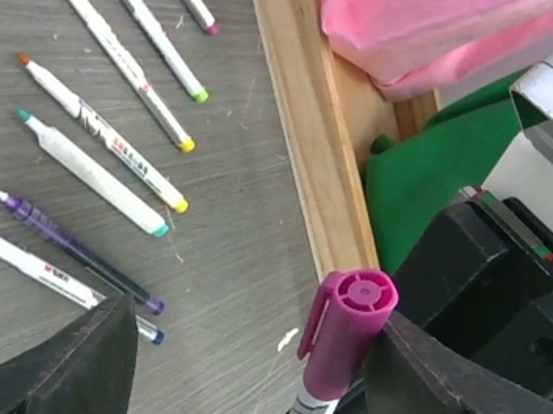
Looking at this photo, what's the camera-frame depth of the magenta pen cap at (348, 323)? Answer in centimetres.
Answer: The camera is 11.9 cm from the magenta pen cap at (348, 323).
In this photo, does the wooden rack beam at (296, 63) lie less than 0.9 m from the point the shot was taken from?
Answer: Yes.
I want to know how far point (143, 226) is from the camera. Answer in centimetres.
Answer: Roughly 36.5 cm from the viewpoint.
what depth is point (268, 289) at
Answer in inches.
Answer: About 18.4 in from the camera.
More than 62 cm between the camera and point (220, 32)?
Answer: No.
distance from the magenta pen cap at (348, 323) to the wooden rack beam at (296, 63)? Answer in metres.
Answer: About 0.395 m.
